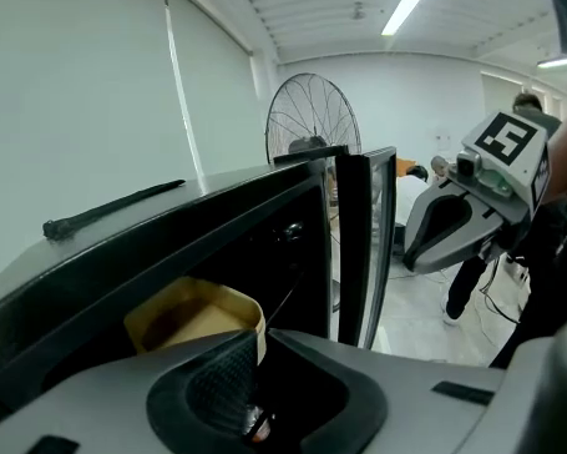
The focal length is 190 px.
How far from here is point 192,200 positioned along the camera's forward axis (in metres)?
0.10

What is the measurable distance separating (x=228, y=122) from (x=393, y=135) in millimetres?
3140

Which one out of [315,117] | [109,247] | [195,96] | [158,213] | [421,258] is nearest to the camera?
[109,247]

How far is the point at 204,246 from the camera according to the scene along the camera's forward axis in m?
0.10

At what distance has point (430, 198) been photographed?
0.20m

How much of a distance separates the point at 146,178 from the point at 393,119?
406.5 cm

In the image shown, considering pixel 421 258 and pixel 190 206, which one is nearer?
pixel 190 206

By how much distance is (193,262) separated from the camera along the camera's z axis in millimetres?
97

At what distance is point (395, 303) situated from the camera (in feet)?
4.09

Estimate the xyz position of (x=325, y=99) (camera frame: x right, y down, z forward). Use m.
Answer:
(0.250, -0.715, 0.946)

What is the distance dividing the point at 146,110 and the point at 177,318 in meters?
1.18

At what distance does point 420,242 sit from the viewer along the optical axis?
6.88 inches

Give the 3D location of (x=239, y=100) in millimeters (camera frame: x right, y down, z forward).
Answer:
(-480, -1502, 1950)

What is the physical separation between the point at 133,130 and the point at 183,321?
1.06 m

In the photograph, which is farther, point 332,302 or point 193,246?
point 332,302

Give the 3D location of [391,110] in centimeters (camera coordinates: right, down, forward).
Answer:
(210.0, -221.1, 308.2)

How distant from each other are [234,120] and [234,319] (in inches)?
82.50

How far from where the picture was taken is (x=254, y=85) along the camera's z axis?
2.43m

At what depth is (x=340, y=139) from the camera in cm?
106.6

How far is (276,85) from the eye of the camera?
9.658ft

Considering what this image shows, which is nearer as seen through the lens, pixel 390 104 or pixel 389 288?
pixel 389 288

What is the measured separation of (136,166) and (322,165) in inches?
38.95

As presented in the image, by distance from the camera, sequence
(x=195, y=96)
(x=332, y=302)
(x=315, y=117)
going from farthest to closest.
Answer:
(x=195, y=96) > (x=315, y=117) > (x=332, y=302)
